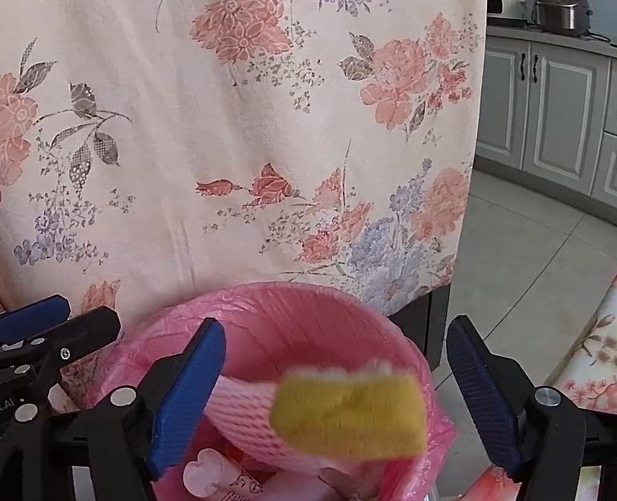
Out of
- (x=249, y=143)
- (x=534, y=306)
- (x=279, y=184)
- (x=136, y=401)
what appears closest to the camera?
(x=136, y=401)

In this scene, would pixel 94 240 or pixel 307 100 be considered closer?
pixel 94 240

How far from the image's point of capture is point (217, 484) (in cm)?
26.5

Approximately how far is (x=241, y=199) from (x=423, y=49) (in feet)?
0.922

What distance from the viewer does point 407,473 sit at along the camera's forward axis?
0.162m

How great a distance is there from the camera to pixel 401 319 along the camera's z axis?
0.647 m

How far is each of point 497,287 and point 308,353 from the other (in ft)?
3.348

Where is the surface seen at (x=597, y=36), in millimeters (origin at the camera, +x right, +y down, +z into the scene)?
(1299, -966, 1056)

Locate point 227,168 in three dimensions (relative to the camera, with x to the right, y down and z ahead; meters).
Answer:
(-0.075, -0.074, 0.325)

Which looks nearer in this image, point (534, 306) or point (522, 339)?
point (522, 339)

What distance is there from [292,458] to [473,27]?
55.7cm

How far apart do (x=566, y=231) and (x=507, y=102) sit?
25.80 inches

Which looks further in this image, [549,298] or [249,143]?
[549,298]

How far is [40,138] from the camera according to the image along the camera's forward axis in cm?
20.7

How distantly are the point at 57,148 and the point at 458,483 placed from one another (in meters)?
0.943

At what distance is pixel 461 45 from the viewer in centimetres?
41.2

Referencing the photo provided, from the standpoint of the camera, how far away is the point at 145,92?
25.5 centimetres

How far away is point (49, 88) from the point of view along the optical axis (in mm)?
203

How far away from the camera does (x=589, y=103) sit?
1.073 m

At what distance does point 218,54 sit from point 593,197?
5.429ft

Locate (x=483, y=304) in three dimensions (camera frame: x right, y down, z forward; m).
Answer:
(0.563, 0.183, 1.088)

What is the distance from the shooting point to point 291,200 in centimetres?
36.2

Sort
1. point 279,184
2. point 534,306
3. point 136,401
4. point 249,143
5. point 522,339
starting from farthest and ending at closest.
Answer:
point 534,306, point 522,339, point 279,184, point 249,143, point 136,401
